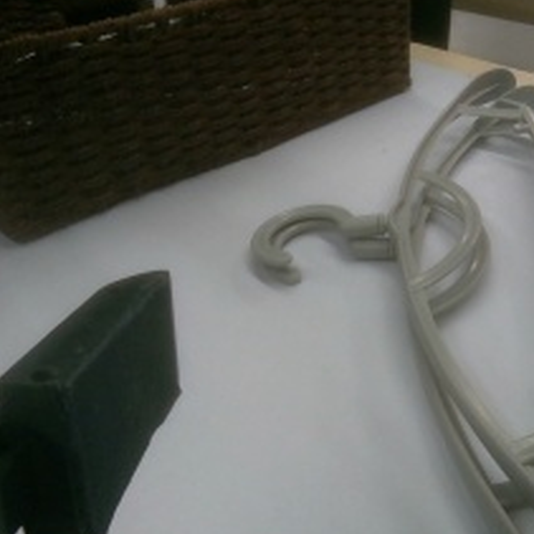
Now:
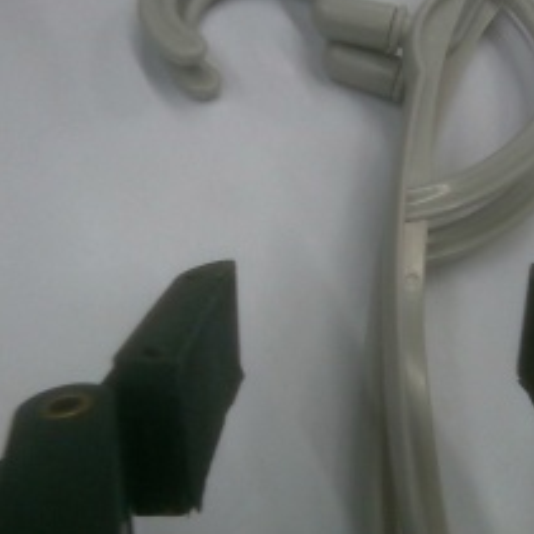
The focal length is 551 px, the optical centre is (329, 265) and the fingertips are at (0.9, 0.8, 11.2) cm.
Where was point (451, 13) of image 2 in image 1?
[406, 211]
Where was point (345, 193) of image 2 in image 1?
[380, 304]
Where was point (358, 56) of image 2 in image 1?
[366, 243]
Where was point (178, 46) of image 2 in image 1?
[276, 257]
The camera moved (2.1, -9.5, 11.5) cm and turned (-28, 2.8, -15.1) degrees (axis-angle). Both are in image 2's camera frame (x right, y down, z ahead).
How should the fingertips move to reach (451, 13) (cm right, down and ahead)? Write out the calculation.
Match in image 1: (406, 211)
Lens distortion: small
With the camera's turn undone = (406, 211) rotated by (28, -2.8, 15.1) degrees = (443, -71)
Shift in y = -71 - 13 = -84 px
Pixels from centre = -71 - 265 = -336 px
Depth = (focal length · move down - pixels from centre · move ahead) / shift = (551 · (-9.5) - (-336) · 11.5) / (-84) = (-5234.5 - (-3864)) / (-84) = -1370.5 / (-84) = 16.3 cm
Right of the camera = (x - centre x) · depth / focal length = (451 - 329) · 16.3 / 551 = 3.6 cm
Down from the camera = (y - centre y) · depth / focal length = (13 - 265) · 16.3 / 551 = -7.5 cm
Offset = (right, down, depth) - fingertips = (3.6, -7.5, 16.3) - (0.9, 0.8, 11.2) = (2.7, -8.3, 5.1) cm
If I closed now, would that point be between the fingertips? no
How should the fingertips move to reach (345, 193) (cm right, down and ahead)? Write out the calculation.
Match in image 1: (380, 304)
Lens distortion: small
With the camera's turn undone = (380, 304) rotated by (28, -2.8, 15.1) degrees = (381, 34)
Shift in y = 34 - 193 = -159 px
Pixels from centre = 34 - 265 = -231 px
Depth = (focal length · move down - pixels from centre · move ahead) / shift = (551 · (-9.5) - (-231) · 11.5) / (-159) = (-5234.5 - (-2656.5)) / (-159) = -2578 / (-159) = 16.2 cm
Right of the camera = (x - centre x) · depth / focal length = (345 - 329) · 16.2 / 551 = 0.5 cm
Down from the camera = (y - centre y) · depth / focal length = (193 - 265) · 16.2 / 551 = -2.1 cm
Offset = (right, down, depth) - fingertips = (0.5, -2.1, 16.2) - (0.9, 0.8, 11.2) = (-0.4, -2.9, 5.0) cm
If I closed now, would that point be between the fingertips? no
